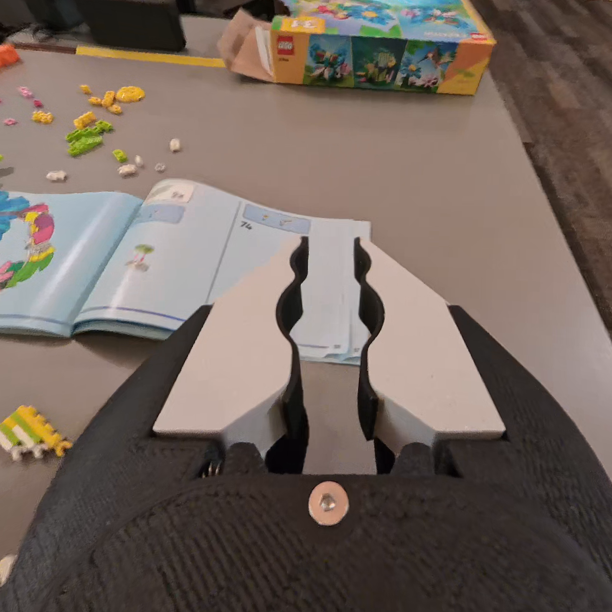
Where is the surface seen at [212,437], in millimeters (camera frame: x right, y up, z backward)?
(-17, -24, -68)

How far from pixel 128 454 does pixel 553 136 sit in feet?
6.810

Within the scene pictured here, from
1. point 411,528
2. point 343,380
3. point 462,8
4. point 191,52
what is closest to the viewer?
point 411,528

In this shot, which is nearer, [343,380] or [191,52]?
[343,380]

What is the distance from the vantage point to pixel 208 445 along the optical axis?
2.64 inches

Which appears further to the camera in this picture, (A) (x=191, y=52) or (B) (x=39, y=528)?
(A) (x=191, y=52)

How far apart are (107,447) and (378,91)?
0.467 meters

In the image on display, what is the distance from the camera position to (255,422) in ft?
0.232

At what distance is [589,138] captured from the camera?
1.471 m

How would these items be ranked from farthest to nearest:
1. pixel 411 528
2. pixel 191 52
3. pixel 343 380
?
pixel 191 52 > pixel 343 380 > pixel 411 528

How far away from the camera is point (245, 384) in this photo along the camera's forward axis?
77 millimetres

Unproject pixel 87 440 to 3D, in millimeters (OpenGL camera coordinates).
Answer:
(-40, -24, -69)

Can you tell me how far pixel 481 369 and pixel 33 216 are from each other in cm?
34.4

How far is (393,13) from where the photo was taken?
0.378 metres

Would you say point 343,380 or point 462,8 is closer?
point 343,380

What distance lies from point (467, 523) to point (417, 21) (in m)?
0.510

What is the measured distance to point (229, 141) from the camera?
1.127 feet

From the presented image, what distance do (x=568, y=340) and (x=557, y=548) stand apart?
0.226 m

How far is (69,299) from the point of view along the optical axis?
0.782 ft

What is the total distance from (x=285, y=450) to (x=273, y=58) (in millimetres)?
424

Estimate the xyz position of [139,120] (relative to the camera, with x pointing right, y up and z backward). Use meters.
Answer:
(-0.181, 0.205, -0.364)

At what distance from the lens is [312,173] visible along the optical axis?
316 millimetres

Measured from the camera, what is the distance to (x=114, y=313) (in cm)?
22.1
